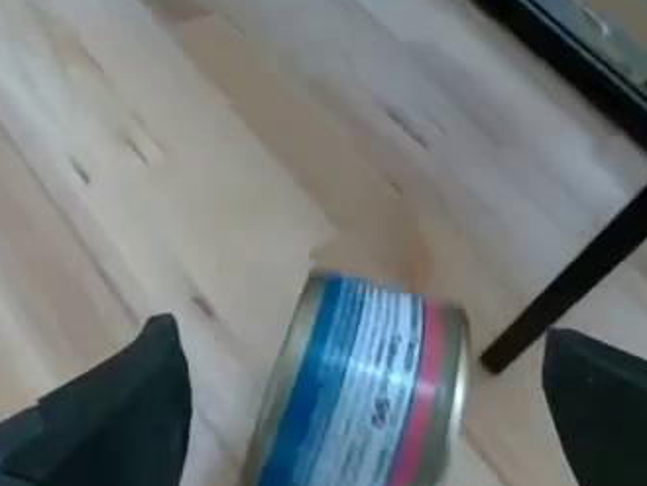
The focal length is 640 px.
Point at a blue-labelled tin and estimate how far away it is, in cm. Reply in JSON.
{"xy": [354, 424], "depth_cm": 14.1}
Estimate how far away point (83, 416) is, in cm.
7.1
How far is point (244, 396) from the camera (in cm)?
22.4
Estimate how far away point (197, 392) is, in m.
0.220
